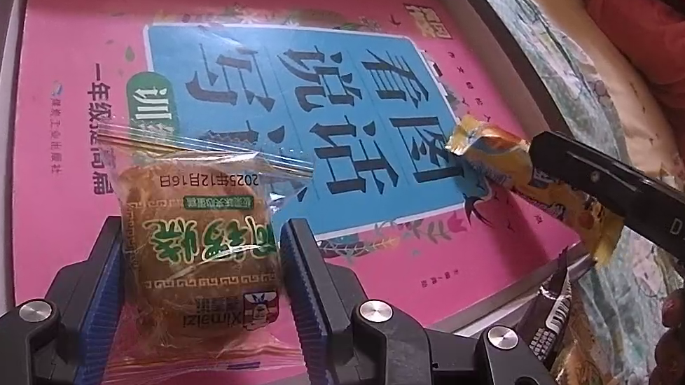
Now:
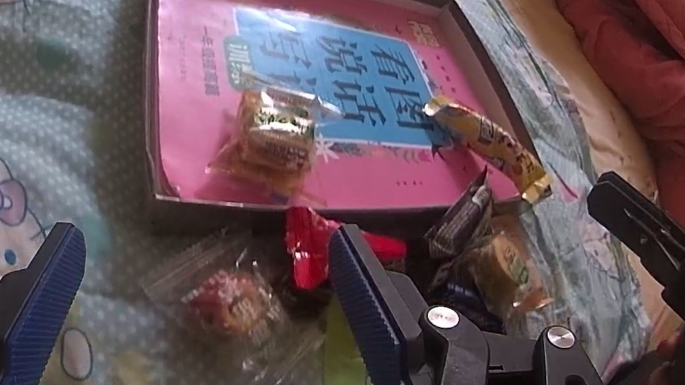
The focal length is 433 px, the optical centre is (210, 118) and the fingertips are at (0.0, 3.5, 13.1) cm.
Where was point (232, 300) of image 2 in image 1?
out of view
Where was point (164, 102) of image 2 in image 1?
[20, 219]
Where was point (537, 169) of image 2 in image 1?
[606, 216]
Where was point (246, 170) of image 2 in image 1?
[166, 339]
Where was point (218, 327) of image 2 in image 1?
out of view
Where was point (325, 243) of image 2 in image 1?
out of view
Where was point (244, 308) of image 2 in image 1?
out of view
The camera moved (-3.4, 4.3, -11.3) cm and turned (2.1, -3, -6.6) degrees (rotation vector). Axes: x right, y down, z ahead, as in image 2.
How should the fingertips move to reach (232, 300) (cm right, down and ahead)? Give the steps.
Same point in image 1: out of view, so can't triangulate
Depth by eye: about 16.7 cm
Right of the camera: about 0.9 cm
Down from the camera: about 7.5 cm
Offset = (right, down, depth) - fingertips = (0.9, 7.5, 16.7) - (0.0, 3.5, 13.1) = (0.9, 4.0, 3.6) cm
If I closed now, would that point be between the fingertips? no
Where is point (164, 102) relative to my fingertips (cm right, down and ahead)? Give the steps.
Same point in image 1: (20, 219)
Lens distortion: too large to triangulate
Depth by eye: about 24.9 cm
Right of the camera = (x - centre x) * depth / focal length = (164 - 210) * 24.9 / 433 = -2.6 cm
Down from the camera = (y - centre y) * depth / focal length = (102 - 118) * 24.9 / 433 = -0.9 cm
Offset = (right, down, depth) - fingertips = (-2.6, -0.9, 24.9) - (0.0, 3.5, 13.1) = (-2.6, -4.4, 11.8) cm
If I closed now, would that point be between the fingertips? no
